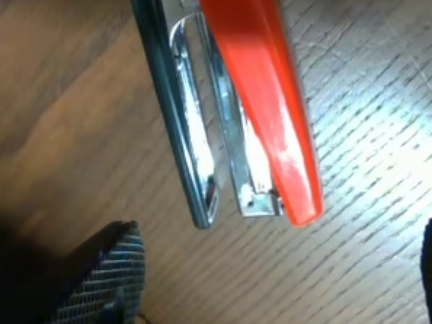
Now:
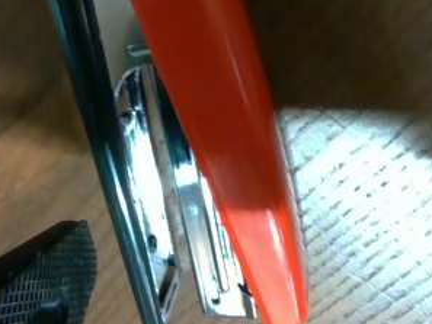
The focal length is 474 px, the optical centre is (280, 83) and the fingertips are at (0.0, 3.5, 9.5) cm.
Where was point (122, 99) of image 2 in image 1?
[175, 44]
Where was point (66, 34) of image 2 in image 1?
out of view
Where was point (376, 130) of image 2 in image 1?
[370, 63]
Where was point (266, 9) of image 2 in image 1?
out of view
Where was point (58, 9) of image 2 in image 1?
out of view
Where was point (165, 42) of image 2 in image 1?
[209, 0]
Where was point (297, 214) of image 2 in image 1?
[311, 136]
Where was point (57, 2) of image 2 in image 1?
out of view
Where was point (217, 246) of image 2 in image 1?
[250, 159]
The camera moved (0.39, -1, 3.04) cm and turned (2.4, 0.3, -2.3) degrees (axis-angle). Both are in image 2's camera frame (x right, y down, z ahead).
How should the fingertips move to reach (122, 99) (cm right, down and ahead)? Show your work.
Same point in image 1: (175, 44)
Lens distortion: small
With the camera's turn undone = (175, 44) rotated by (-2.4, -0.3, 2.3) degrees = (174, 60)
Disparity in x = 174 - 122 = 52 px
Pixels from centre = 174 - 280 = -106 px
Depth = (focal length * move right - pixels from centre * move ahead) / disparity = (474 * 0.39 - (-106) * 3.04) / 52 = (184.86 - (-322.24)) / 52 = 507.1 / 52 = 9.8 cm
Right of the camera = (x - centre x) * depth / focal length = (122 - 280) * 9.8 / 474 = -3.3 cm
Down from the camera = (y - centre y) * depth / focal length = (99 - 83) * 9.8 / 474 = 0.3 cm
From the fingertips = (right, down, depth) - fingertips = (-3.3, 0.3, 9.8) - (0.0, 3.5, 9.5) = (-3.3, -3.2, 0.3) cm
Would closing now pinch that exact spot? no
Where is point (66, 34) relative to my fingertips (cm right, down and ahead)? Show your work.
Same point in image 1: out of view, so can't triangulate
Depth ~ 8.8 cm
Right of the camera = (x - centre x) * depth / focal length = (66 - 280) * 8.8 / 474 = -4.0 cm
Down from the camera = (y - centre y) * depth / focal length = (34 - 83) * 8.8 / 474 = -0.9 cm
From the fingertips = (right, down, depth) - fingertips = (-4.0, -0.9, 8.8) - (0.0, 3.5, 9.5) = (-4.0, -4.4, -0.7) cm
Would closing now pinch that exact spot? no
